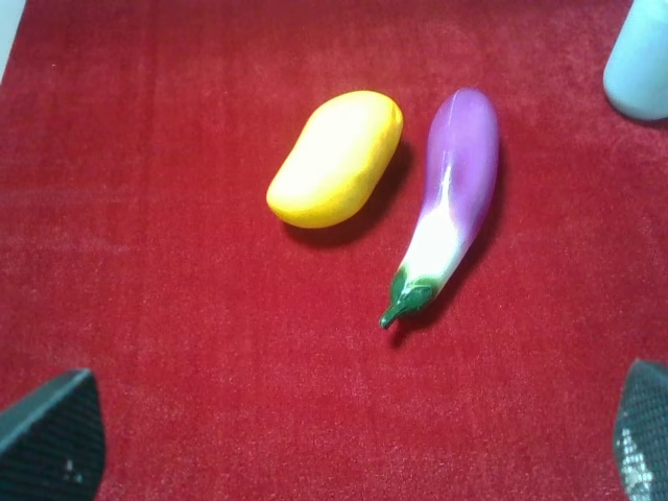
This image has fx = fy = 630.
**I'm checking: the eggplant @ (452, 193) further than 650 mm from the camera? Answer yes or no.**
No

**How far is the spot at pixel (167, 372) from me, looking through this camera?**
384 mm

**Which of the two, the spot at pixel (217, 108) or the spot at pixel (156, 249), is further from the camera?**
The spot at pixel (217, 108)

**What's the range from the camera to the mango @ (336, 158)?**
411 mm

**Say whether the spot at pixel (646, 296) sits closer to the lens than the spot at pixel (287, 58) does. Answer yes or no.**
Yes

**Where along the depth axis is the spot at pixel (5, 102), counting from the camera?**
499 mm

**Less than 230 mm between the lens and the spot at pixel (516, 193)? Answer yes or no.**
No

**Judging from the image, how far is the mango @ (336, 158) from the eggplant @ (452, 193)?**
79 mm

